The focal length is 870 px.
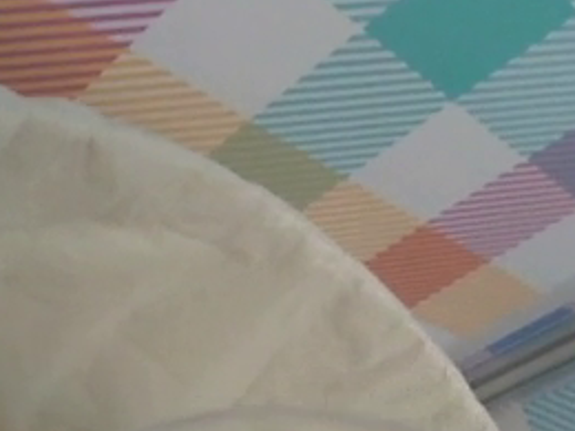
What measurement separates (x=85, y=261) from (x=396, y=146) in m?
0.369

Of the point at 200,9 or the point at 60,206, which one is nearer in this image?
the point at 60,206

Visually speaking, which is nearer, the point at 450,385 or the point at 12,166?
the point at 12,166

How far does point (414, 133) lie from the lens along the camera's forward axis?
54.7 centimetres

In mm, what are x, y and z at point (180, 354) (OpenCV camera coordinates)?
(-30, 40, 246)

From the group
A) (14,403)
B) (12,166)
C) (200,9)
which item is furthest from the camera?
(200,9)

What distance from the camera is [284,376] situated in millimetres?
249

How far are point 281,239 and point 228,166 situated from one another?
327mm

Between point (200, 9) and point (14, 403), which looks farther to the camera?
point (200, 9)

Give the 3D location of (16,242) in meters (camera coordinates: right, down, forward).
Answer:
(-0.060, 0.006, 0.197)

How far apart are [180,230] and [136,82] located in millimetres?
286

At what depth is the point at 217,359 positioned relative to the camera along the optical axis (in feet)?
0.810

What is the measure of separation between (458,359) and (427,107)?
35.7 centimetres

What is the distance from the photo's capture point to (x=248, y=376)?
0.251 metres

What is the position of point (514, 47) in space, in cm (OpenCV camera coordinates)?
(13.0, -9.5, 50.0)

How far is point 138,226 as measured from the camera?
20.3 cm

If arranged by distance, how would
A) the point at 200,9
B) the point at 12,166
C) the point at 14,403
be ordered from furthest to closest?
the point at 200,9 → the point at 14,403 → the point at 12,166

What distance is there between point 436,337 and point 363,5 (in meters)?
0.390

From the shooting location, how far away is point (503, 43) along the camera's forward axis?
49.7 cm

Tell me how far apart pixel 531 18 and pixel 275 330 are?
0.315m

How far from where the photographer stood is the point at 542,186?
2.008 ft

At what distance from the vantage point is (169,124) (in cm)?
50.8

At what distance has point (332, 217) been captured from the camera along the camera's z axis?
60.3 cm
